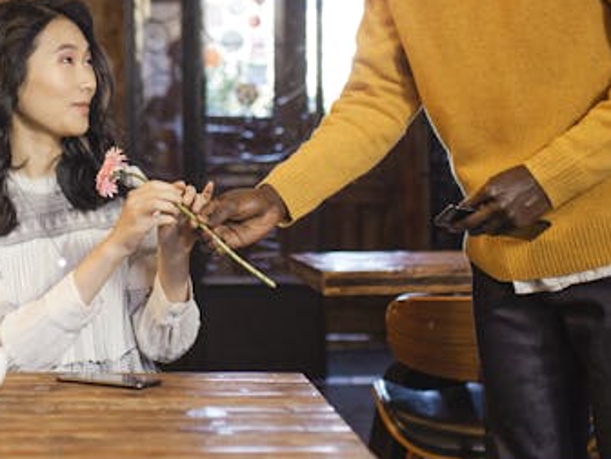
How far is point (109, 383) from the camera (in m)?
1.748
